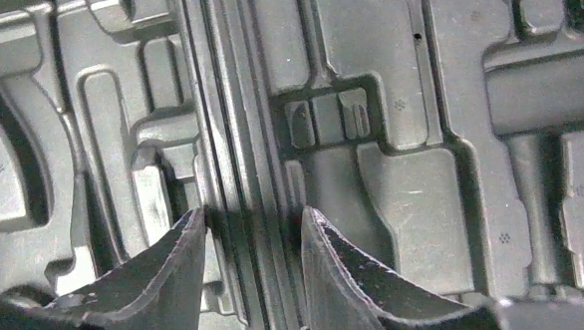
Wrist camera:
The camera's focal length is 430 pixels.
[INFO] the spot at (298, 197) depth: 14.8 cm
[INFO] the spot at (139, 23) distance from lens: 14.8 cm
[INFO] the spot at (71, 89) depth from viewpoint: 16.0 cm
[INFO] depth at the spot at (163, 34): 15.4 cm
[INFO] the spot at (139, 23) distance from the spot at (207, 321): 11.3 cm
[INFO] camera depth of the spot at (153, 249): 10.3 cm
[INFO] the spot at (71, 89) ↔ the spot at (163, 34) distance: 4.3 cm
